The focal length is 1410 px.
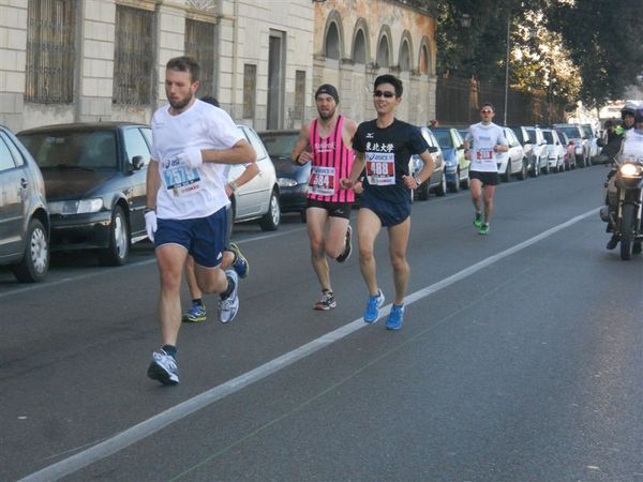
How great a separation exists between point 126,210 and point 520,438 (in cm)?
904

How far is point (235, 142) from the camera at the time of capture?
316 inches

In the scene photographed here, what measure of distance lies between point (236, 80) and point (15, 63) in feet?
38.8

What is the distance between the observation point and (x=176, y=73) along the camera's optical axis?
306 inches

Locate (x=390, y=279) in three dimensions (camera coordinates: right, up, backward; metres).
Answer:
(0.67, -0.37, -13.68)

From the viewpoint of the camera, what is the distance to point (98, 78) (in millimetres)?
27984

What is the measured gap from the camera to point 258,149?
64.6 ft

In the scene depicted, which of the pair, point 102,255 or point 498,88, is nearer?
point 102,255

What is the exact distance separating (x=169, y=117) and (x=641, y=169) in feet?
29.6

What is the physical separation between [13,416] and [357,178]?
411 cm

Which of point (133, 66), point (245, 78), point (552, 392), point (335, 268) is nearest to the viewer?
point (552, 392)

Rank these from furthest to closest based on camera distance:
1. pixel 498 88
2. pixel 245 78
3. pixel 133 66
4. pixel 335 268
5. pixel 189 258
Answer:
pixel 498 88 → pixel 245 78 → pixel 133 66 → pixel 335 268 → pixel 189 258

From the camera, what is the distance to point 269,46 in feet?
129

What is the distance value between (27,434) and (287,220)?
16.3m

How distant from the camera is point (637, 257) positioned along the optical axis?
53.5ft

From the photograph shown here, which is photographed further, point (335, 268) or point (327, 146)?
point (335, 268)

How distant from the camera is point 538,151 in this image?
44.6 m

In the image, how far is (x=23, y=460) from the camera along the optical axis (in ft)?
20.0

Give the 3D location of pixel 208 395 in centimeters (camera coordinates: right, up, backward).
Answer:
(-61, -83, -756)

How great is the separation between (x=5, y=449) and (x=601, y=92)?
224 ft

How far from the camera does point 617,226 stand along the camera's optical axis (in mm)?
15977

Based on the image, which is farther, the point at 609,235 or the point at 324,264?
the point at 609,235

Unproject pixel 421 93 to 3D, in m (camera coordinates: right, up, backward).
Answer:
(3.94, 5.80, -55.59)
